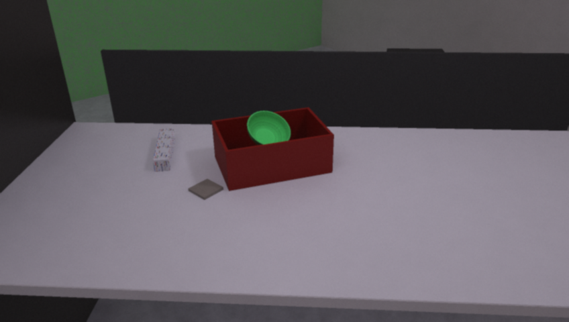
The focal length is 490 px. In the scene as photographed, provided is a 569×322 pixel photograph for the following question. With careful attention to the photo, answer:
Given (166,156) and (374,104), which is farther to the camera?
(374,104)

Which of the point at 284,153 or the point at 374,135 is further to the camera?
the point at 374,135

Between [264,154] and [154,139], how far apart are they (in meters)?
0.476

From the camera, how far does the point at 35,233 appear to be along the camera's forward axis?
3.851 ft

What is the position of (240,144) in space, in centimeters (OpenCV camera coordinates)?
(-13.2, -5.0, 148.8)

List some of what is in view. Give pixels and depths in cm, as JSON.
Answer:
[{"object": "tile", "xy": [205, 189], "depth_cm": 131.7}, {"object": "bowl", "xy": [268, 128], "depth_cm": 141.0}]

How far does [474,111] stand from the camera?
1981 mm

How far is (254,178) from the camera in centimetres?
133.0

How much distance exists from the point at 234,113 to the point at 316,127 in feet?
2.250

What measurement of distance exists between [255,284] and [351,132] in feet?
2.487

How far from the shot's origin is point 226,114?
2.061m

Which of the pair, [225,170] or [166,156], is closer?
[225,170]

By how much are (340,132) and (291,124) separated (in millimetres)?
202

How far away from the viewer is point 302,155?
1343 mm

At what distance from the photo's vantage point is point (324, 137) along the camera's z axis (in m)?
1.338

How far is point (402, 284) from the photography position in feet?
3.314

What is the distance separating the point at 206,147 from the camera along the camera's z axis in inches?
60.90

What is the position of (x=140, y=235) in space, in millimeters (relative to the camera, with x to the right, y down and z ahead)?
(-339, 175, 1162)
